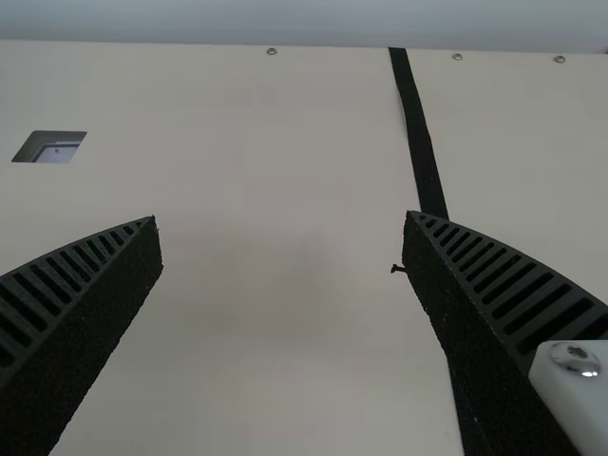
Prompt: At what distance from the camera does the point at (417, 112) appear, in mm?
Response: 433 mm

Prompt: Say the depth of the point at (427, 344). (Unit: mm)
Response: 273 mm

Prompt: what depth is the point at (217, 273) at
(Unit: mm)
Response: 309 mm

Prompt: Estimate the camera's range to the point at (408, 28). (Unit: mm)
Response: 544 mm

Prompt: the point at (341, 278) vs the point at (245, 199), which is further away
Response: The point at (245, 199)

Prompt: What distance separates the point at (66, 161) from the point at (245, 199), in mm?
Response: 204 mm

